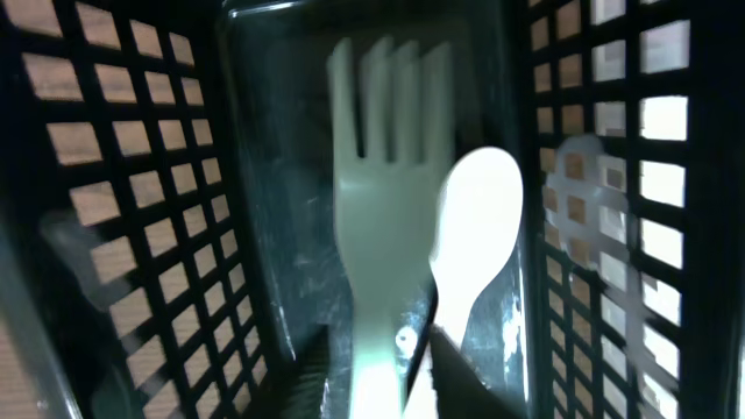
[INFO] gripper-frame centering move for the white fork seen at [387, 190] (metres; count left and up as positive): (-0.005, 0.024)
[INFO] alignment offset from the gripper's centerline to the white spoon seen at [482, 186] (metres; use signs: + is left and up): (-0.036, 0.024)
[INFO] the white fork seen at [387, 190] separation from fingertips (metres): 0.049
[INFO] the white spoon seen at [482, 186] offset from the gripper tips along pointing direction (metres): 0.045
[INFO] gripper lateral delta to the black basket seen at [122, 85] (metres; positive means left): 0.056
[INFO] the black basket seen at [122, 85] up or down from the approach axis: up
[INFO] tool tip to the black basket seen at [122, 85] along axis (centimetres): 1.7
